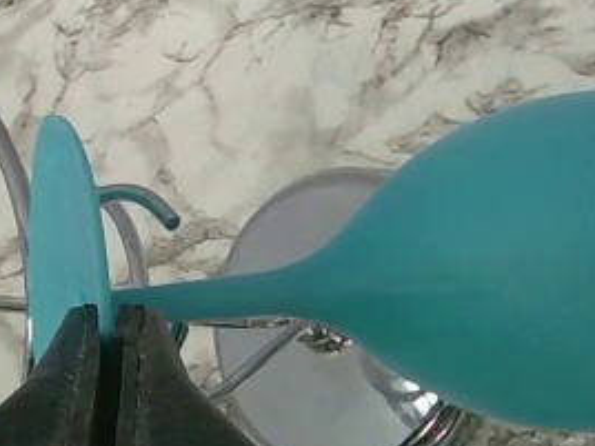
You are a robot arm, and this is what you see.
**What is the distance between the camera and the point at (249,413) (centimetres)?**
The point at (249,413) sits about 43.3 cm away.

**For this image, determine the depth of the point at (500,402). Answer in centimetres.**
It's about 18.0 cm away.

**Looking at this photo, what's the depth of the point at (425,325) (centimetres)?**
Its depth is about 16.8 cm.

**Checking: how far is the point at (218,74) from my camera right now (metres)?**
0.493 m.

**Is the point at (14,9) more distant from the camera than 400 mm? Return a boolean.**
True

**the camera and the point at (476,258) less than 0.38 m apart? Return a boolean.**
True

